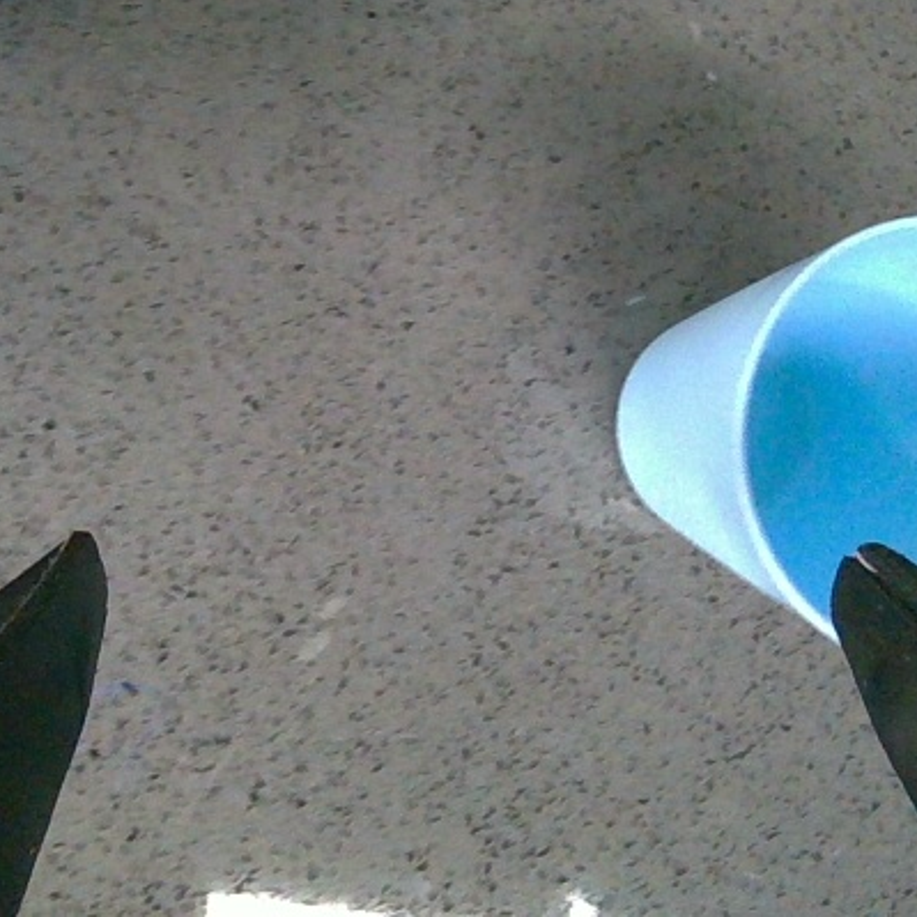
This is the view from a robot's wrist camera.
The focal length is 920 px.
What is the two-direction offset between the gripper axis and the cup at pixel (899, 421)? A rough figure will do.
11 cm to the right / 4 cm down
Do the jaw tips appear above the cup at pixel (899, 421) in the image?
no
